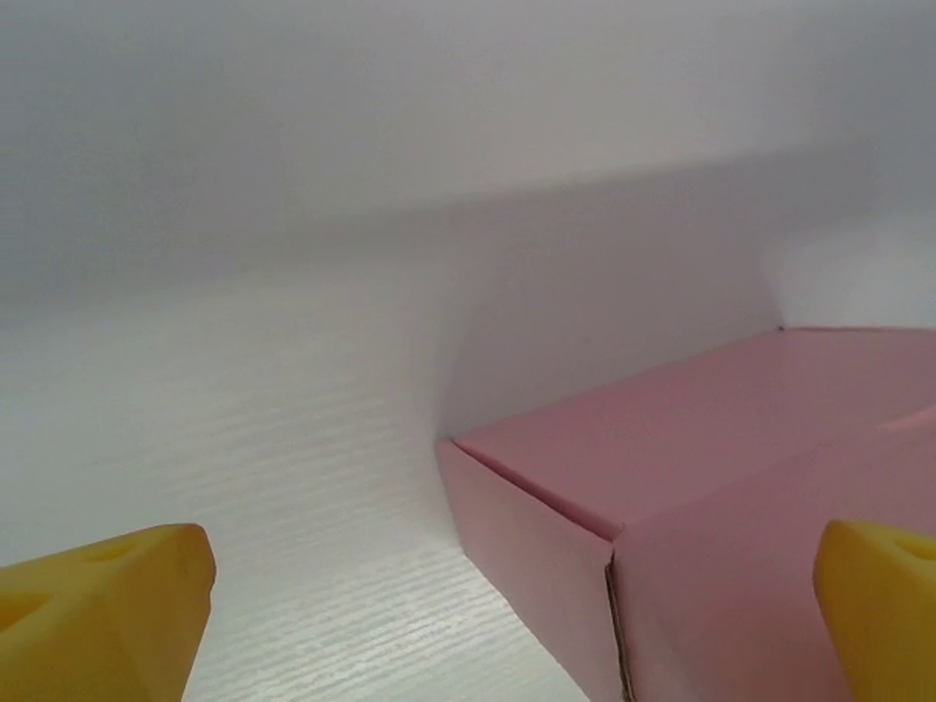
Prompt: The gripper tips — how far from the dark slit near column 611, row 619?
A) 5.8 centimetres B) 3.1 centimetres
Response: B

